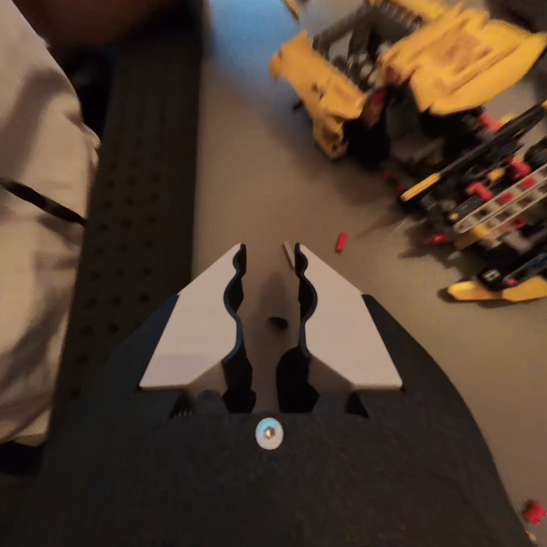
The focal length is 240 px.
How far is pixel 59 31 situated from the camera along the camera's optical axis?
0.851 feet

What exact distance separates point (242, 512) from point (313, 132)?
0.23 metres

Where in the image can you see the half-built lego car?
[433,112]

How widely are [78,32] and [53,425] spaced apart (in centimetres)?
39.0

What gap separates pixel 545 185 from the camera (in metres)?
0.15

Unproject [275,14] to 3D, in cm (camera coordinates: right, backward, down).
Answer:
(0.3, -26.0, -28.8)

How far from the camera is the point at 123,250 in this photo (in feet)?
0.63

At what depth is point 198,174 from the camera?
8.79 inches

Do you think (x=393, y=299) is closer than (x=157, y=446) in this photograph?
No

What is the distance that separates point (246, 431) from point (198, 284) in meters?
0.06

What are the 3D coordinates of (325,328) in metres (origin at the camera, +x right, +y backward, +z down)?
(0.018, -0.079, 0.018)

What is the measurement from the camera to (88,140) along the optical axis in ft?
0.82

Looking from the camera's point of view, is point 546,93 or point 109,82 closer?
point 546,93

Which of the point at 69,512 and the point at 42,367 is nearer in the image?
the point at 69,512

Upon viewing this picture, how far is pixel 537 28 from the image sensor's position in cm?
18.4

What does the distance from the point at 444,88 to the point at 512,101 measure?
0.12 metres

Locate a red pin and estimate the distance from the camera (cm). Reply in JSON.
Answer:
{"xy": [341, 241], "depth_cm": 17.8}

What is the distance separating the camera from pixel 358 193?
0.19m

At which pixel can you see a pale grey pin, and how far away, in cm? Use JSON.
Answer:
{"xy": [287, 253], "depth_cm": 18.7}

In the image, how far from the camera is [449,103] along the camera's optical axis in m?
0.12
